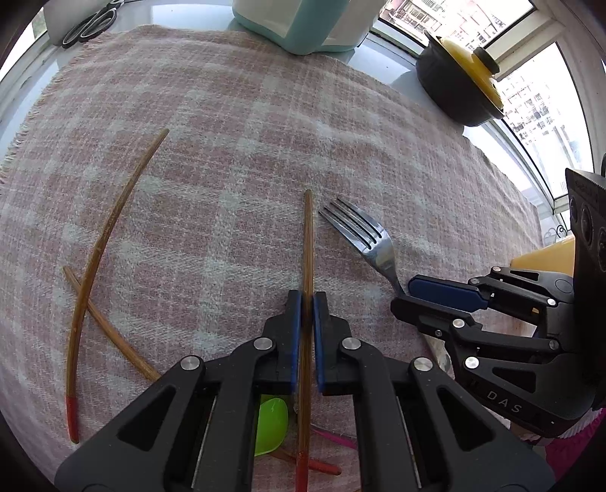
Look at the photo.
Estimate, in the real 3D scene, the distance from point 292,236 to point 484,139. 439 mm
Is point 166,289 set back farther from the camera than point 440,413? Yes
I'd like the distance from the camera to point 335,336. 85 mm
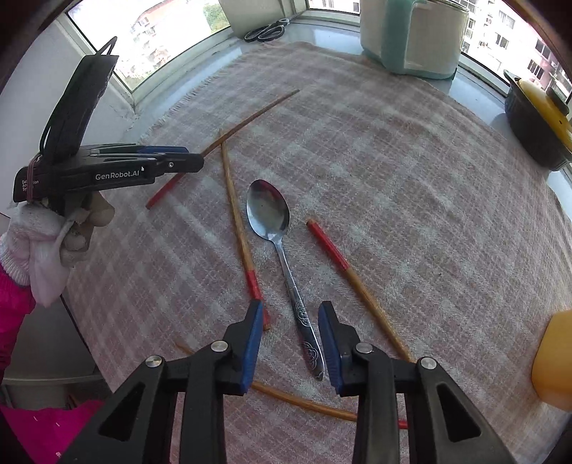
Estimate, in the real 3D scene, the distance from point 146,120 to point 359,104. 349 mm
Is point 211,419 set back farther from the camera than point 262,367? No
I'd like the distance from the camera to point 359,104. 202 mm
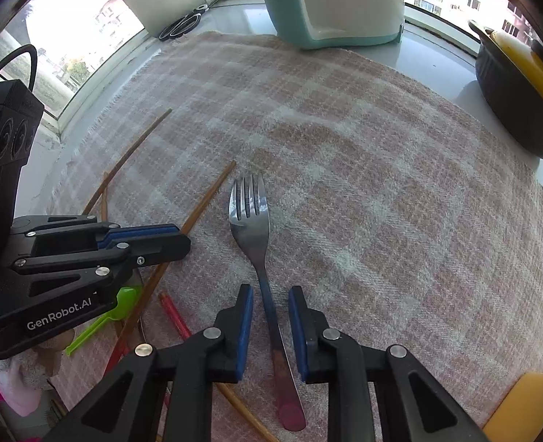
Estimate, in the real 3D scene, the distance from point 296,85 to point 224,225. 135 mm
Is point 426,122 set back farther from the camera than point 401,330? Yes
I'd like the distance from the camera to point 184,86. 206 mm
